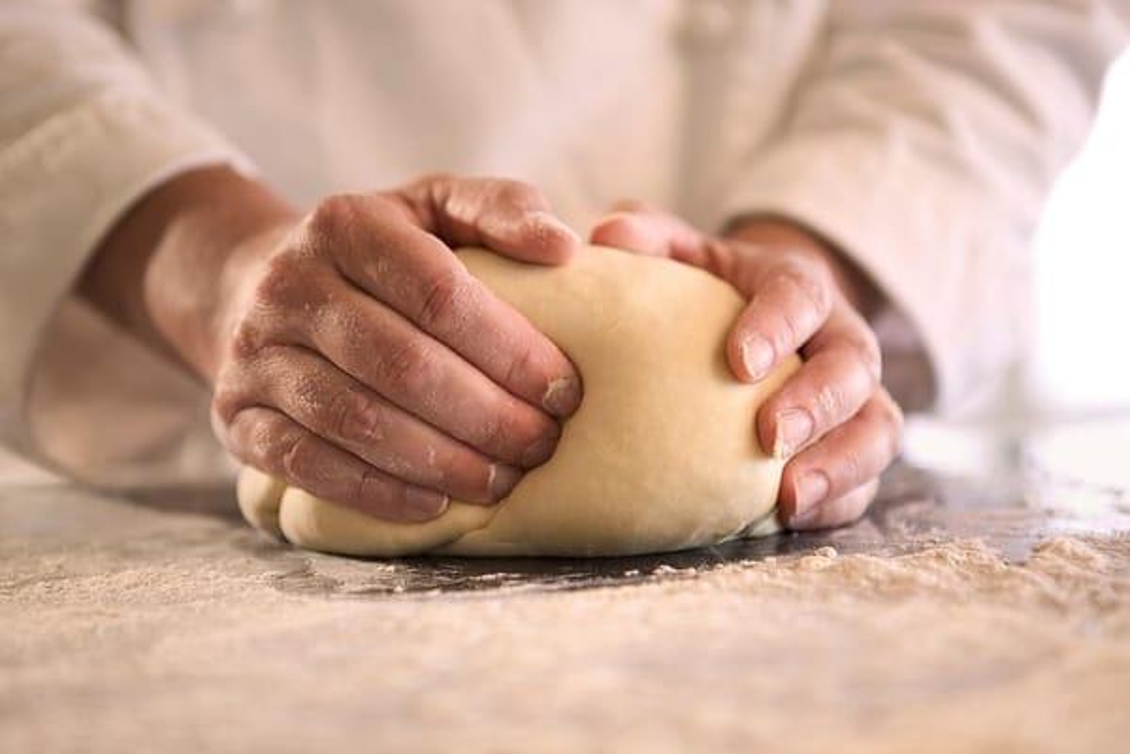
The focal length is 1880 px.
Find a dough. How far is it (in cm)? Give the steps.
Pixel: (616, 436)
Edge pixels: (292, 541), (793, 357)
Span in the image = √((793 − 292)² + (541 − 357)²) = 534 px
True span ≈ 20.0 cm
Distance = focal length × true span / span in the image = 1880 × 20.0 / 534 = 70.4 cm
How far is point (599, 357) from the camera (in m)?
0.704
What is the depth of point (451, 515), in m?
0.708
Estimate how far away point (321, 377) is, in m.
0.705
